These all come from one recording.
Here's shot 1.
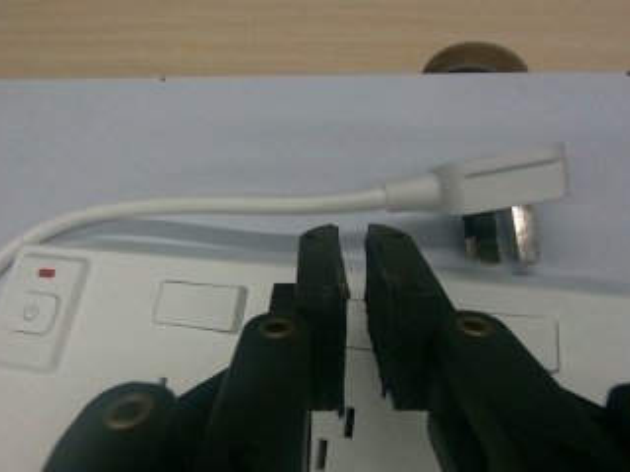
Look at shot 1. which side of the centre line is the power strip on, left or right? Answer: left
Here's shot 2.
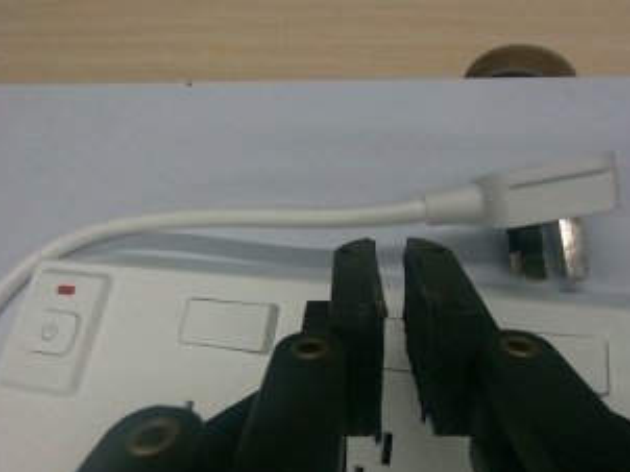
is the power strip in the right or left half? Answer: left
